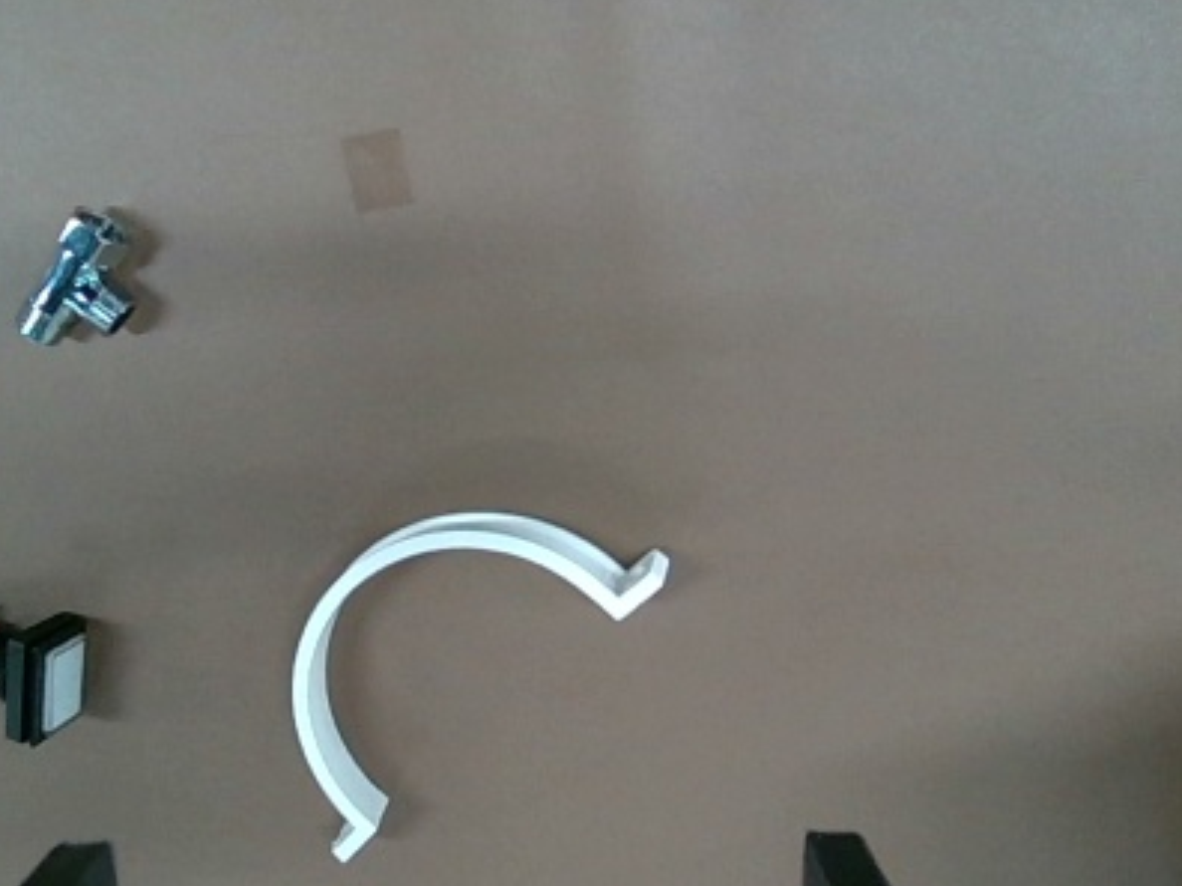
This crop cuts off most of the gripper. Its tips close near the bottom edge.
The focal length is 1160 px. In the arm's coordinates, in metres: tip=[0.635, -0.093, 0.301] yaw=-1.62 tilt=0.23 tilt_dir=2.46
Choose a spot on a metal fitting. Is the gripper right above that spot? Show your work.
Metal fitting: at (76, 290)
Where the gripper would land: (617, 372)
Error right in the image ~ -0.216 m
Error up in the image ~ 0.034 m
Image right, in the arm's axes = (cos(yaw), sin(yaw)) = (cos(-1.62), sin(-1.62)) = (-0.049, -0.999)
Image up, in the arm's axes = (-sin(yaw), cos(yaw)) = (0.999, -0.049)
Move = error right * image right + error up * image up = -0.216 * (-0.049, -0.999) + 0.034 * (0.999, -0.049) = (0.045, 0.214) m
New position = tip + move = (0.635, -0.093) + (0.045, 0.214) = (0.680, 0.121) m
Length of the move = sqrt(0.045**2 + 0.214**2) = 0.219 m
Lined up (within 0.02 m)? 0.219 >= 0.02, so no
